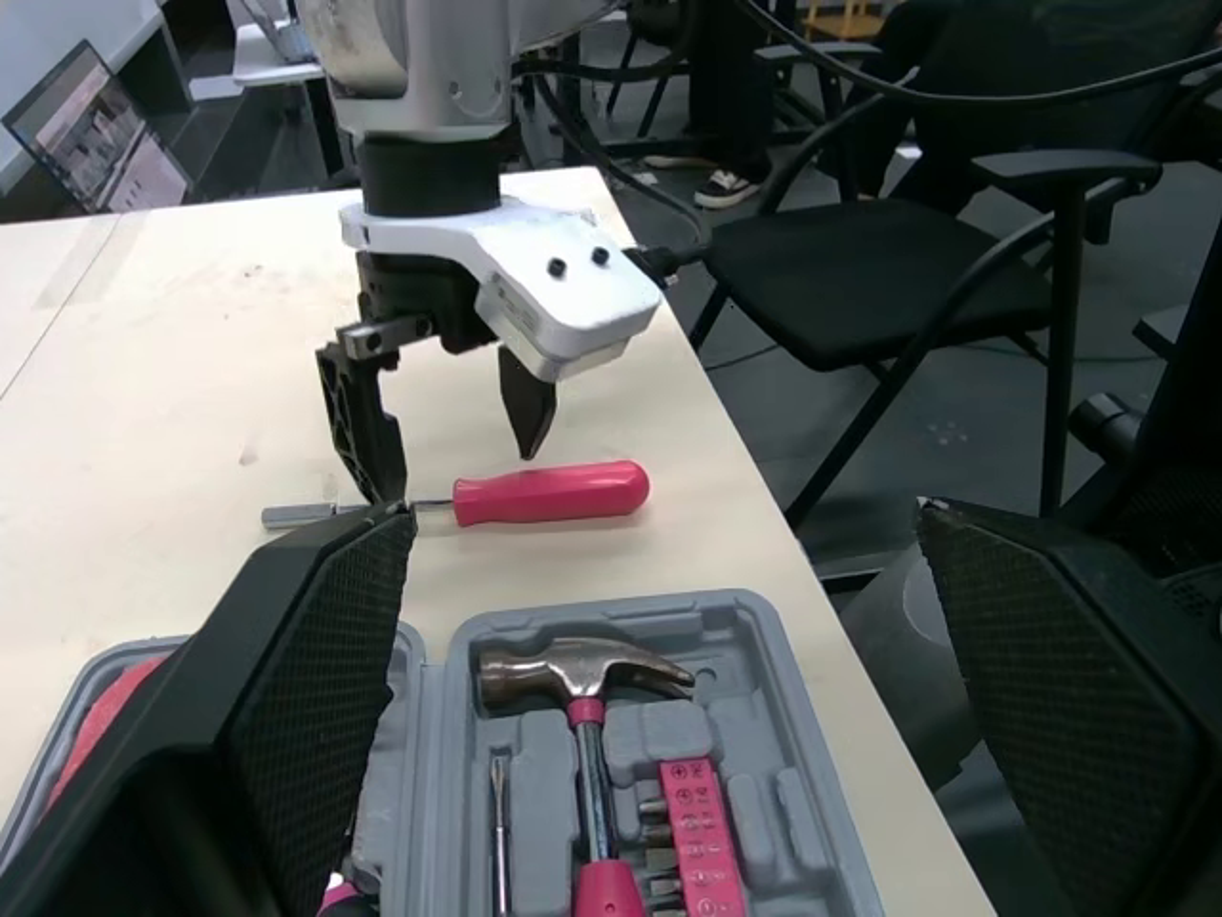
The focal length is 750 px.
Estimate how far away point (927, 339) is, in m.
1.014
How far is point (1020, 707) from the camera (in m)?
0.078
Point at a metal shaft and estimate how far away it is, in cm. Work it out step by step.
Pixel: (592, 768)
Edge pixels: (586, 722), (601, 859)
Apparent span = sqrt((601 - 586)^2 + (859 - 722)^2) = 138 px
Real span: about 4.1 cm
Distance = focal length * real span / apparent span = 750 * 4.1 / 138 = 22.3 cm
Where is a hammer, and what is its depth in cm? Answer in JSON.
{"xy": [575, 669], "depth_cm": 25.6}
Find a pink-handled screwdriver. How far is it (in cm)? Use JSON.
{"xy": [608, 488], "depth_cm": 33.4}
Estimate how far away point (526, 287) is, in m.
0.220
